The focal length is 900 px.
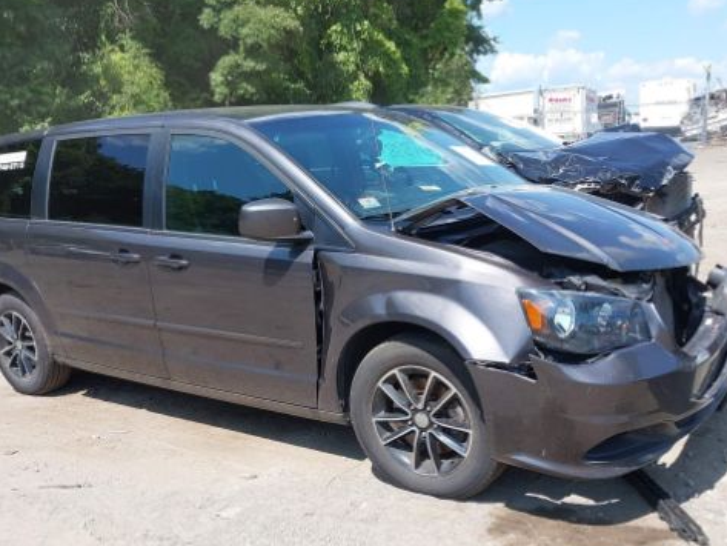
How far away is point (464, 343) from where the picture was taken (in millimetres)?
3857

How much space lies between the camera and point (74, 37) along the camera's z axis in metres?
26.4

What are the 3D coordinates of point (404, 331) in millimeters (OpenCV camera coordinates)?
(193, 274, 4200)

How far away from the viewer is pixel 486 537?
3.81m

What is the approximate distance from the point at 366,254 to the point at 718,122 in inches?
1548

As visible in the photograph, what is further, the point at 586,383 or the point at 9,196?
the point at 9,196

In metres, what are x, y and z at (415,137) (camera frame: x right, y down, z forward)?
(0.30, -0.78, 5.25)

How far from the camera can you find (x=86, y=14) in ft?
87.4

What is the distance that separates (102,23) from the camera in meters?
26.3

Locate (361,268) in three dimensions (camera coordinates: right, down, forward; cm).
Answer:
(-1, -2, 422)

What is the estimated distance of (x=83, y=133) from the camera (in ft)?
18.5

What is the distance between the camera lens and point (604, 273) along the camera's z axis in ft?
13.4

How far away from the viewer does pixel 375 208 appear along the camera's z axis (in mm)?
4509

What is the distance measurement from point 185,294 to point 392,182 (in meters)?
1.28

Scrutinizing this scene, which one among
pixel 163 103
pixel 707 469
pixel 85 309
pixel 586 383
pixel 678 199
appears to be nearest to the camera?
pixel 586 383

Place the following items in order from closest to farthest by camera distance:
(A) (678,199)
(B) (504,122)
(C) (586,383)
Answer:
(C) (586,383), (A) (678,199), (B) (504,122)

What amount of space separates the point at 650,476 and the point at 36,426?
3.67 meters

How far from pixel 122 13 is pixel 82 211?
73.7 ft

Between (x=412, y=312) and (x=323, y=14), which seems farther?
(x=323, y=14)

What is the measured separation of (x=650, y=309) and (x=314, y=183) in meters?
1.69

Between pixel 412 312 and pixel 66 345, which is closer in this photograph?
pixel 412 312

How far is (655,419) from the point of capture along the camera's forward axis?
3.82 metres

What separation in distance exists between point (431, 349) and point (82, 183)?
107 inches
